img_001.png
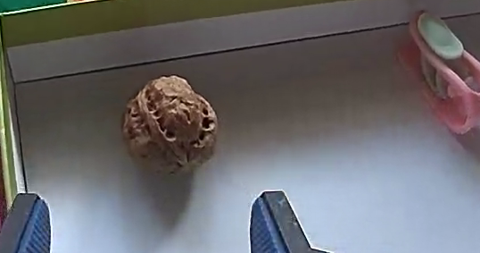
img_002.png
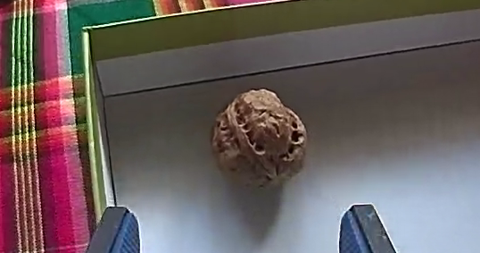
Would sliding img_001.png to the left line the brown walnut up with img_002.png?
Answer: no
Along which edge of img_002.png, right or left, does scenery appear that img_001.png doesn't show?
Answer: left
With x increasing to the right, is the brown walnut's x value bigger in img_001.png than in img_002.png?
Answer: no
